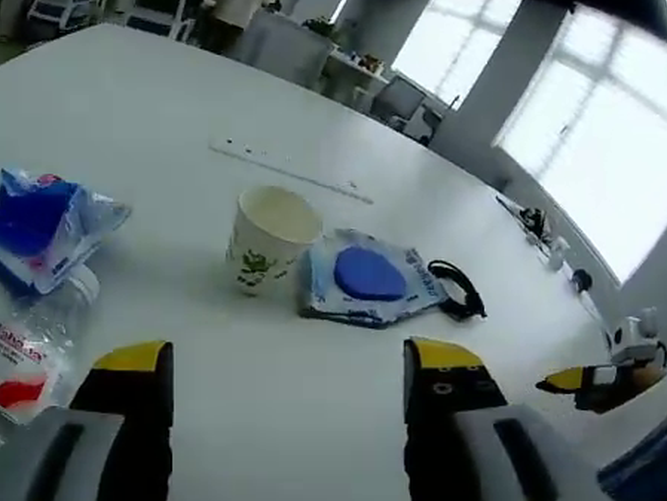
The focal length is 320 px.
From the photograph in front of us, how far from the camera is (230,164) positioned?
400mm

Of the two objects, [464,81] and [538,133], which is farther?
[464,81]

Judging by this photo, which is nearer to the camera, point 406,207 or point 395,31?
point 406,207

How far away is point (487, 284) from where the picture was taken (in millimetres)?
572

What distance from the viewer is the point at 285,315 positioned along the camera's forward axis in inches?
11.00

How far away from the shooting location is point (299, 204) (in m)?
0.266

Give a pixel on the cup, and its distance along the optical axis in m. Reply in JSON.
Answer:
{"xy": [266, 240], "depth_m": 0.224}

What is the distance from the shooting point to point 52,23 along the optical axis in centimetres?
117.8

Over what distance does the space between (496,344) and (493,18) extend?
371.8 centimetres

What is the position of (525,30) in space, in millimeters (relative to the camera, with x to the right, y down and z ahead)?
(2047, -2039, 2115)

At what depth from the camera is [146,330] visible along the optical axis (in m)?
0.194

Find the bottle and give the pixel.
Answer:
(20, 366)

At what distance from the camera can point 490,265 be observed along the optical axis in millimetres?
656

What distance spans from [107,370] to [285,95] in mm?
826

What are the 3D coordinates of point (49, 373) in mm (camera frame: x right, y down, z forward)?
(-132, 69, 96)

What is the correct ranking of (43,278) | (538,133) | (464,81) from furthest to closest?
(464,81) → (538,133) → (43,278)

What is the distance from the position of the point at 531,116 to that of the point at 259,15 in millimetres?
2373

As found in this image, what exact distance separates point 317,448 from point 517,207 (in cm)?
172.0

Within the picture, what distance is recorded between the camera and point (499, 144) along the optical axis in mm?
2481
